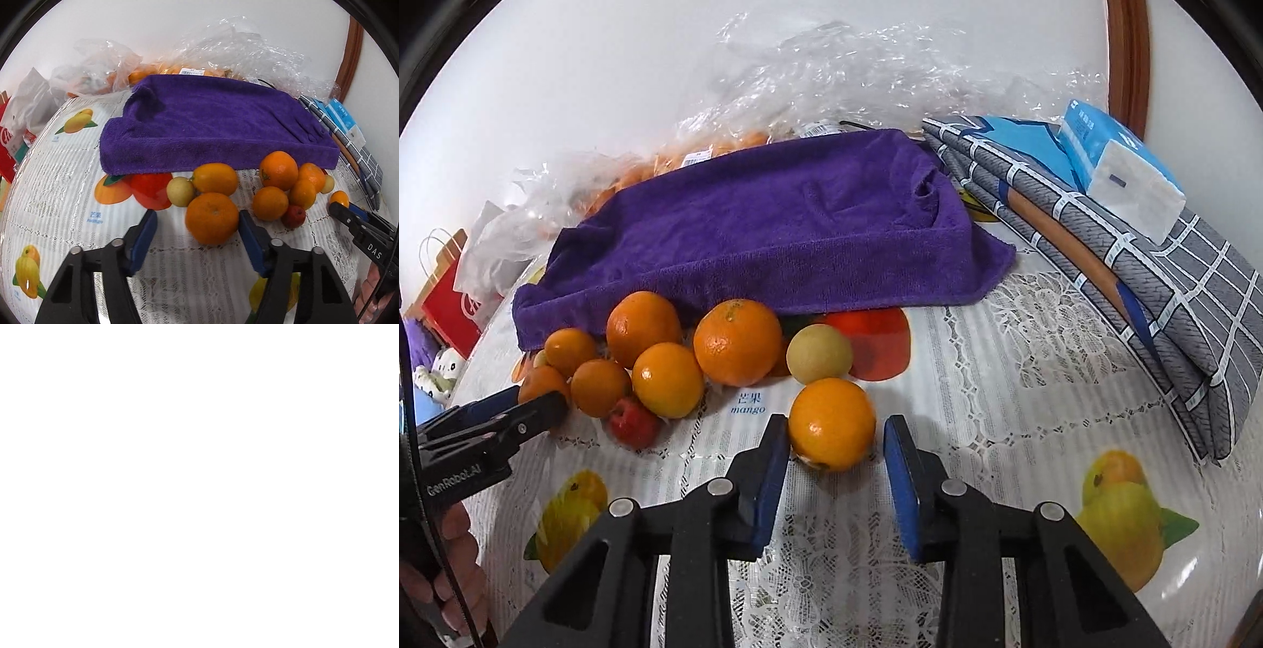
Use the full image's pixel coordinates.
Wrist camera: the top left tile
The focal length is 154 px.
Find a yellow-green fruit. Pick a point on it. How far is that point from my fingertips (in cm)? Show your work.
Where the fingertips would meet: pixel (196, 212), depth ≈ 13.1 cm
Yellow-green fruit: pixel (179, 191), depth ≈ 12.2 cm
Ahead = object depth − fingertip depth = 12.2 − 13.1 = -0.9 cm
Right of the fingertips ≈ -1.4 cm
Down from the fingertips ≈ -1.9 cm
Distance = √(ahead² + right² + down²) = √((-0.9)² + (-1.4)² + (-1.9)²) = 2.5 cm
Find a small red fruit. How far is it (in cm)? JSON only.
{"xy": [293, 216], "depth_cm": 12.0}
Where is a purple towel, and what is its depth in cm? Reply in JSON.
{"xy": [212, 119], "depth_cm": 21.8}
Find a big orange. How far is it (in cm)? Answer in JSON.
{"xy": [212, 218], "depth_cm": 10.0}
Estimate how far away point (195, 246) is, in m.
0.113
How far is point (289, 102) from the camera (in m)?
0.284
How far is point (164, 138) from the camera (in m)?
0.130
